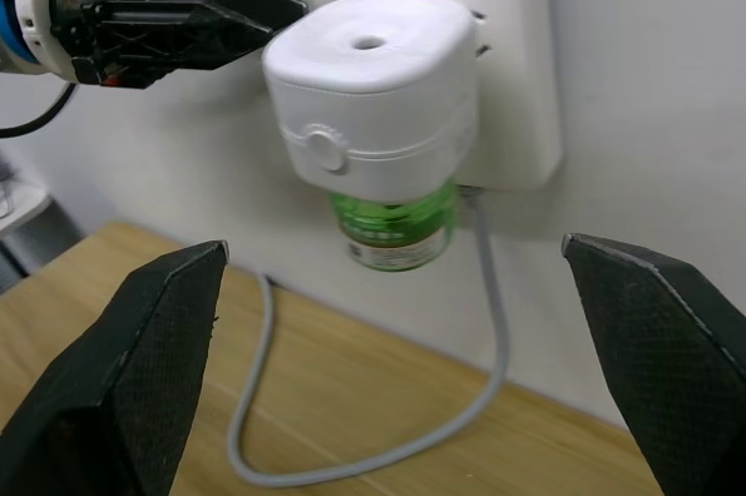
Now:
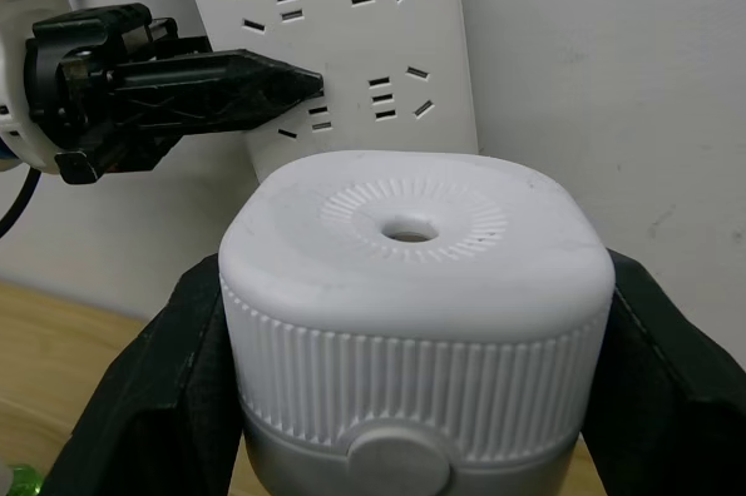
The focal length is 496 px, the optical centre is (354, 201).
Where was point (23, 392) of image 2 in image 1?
hidden
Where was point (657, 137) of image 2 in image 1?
out of view
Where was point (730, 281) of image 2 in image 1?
out of view
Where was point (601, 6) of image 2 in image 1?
out of view
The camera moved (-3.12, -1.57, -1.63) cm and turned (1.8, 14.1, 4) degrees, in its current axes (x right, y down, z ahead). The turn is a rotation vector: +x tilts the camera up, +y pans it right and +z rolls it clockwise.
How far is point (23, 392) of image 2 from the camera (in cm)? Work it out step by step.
Same point in image 1: hidden, so can't triangulate
Depth by eye ≈ 37.9 cm
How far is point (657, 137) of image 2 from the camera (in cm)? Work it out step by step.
Same point in image 1: out of view, so can't triangulate
Depth by eye ≈ 20.1 cm
